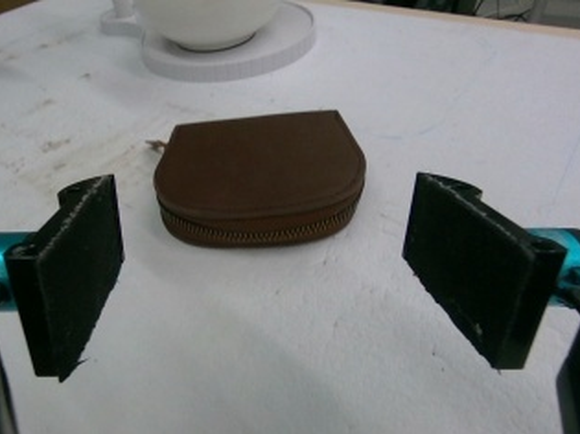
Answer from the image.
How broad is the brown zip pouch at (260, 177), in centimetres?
Approx. 10.0 cm

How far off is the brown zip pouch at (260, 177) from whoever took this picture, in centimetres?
Approx. 19.2 cm

